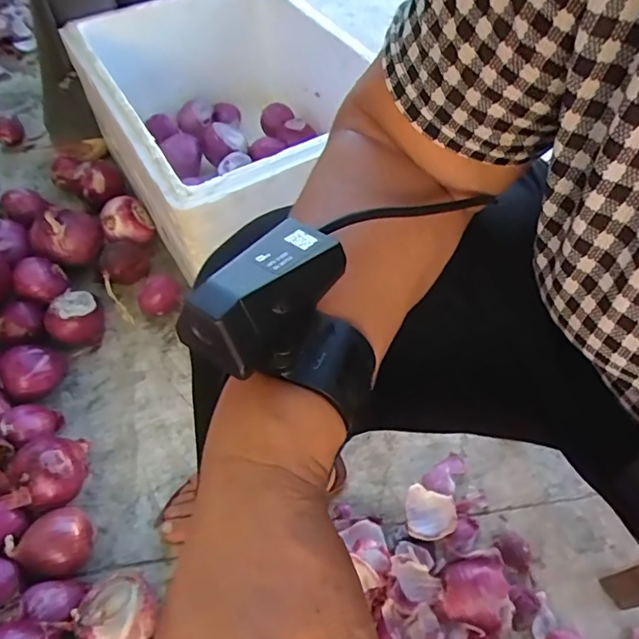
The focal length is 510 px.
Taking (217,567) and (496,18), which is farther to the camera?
(496,18)

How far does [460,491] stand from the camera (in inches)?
27.69

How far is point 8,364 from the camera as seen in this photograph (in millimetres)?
726

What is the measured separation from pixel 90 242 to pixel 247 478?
81.3 cm

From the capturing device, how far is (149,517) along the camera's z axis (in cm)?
68.2

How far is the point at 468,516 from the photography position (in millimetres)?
688

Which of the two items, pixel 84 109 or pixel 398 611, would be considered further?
pixel 84 109

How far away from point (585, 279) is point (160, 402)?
67.4 cm

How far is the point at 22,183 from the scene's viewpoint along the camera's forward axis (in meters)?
1.03

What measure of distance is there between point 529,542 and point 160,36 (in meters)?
1.07

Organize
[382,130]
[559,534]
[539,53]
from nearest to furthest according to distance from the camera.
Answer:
[539,53]
[382,130]
[559,534]

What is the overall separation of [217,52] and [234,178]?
61.0 centimetres

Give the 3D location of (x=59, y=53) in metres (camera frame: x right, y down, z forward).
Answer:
(-0.452, -0.464, 0.882)

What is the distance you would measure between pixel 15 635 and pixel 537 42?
659 millimetres

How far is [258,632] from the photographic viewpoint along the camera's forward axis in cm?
15.3

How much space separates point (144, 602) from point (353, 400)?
0.51m

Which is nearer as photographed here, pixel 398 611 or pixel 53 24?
pixel 398 611

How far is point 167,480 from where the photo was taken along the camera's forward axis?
0.71 metres

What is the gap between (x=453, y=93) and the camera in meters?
0.24

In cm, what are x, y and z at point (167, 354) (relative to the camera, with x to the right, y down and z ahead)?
(-24.9, 5.8, 82.9)

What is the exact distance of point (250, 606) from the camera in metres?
0.16

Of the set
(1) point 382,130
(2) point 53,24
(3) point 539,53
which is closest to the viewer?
(3) point 539,53

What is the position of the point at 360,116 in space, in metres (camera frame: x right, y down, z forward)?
(0.023, -0.113, 0.282)
